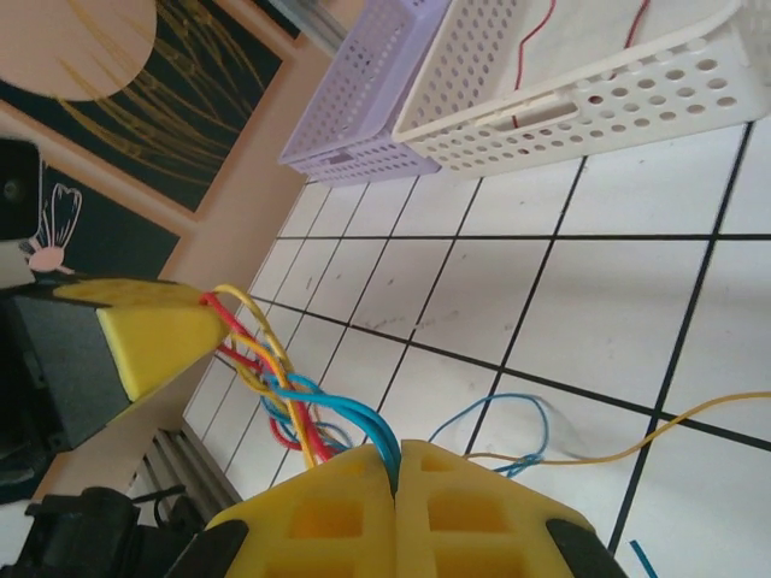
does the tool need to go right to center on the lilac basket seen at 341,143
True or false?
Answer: false
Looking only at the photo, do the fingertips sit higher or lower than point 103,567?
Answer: higher
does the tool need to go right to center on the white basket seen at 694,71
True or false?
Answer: true
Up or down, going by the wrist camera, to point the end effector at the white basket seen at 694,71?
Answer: up
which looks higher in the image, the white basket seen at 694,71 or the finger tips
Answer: the white basket seen at 694,71
